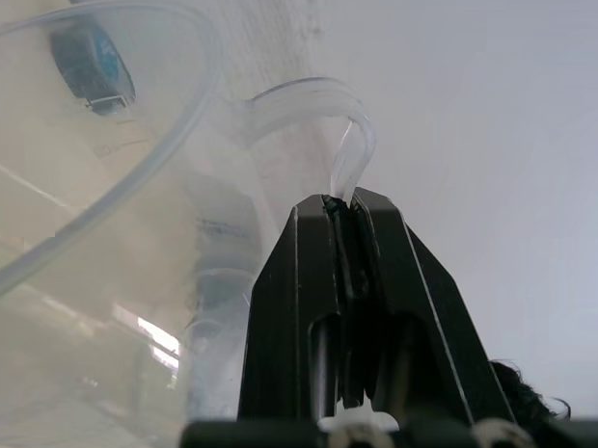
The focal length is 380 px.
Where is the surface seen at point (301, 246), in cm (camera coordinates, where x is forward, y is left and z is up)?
(6.6, 0.0, -0.4)

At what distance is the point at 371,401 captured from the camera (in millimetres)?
68

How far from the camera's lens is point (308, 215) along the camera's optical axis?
73 mm

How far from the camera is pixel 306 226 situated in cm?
7.0

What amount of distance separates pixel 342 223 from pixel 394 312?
0.024 meters

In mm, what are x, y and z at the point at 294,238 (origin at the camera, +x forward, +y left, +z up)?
(68, 1, -3)

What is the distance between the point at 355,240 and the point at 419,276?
1.4 centimetres

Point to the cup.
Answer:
(119, 241)

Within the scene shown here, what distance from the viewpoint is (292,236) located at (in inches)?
2.72

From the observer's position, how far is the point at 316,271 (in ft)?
0.201

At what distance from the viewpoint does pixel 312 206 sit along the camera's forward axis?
7.6 cm

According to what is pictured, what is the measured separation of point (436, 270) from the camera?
2.49 inches

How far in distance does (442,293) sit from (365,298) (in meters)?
0.012

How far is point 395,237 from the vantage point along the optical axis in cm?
6.6
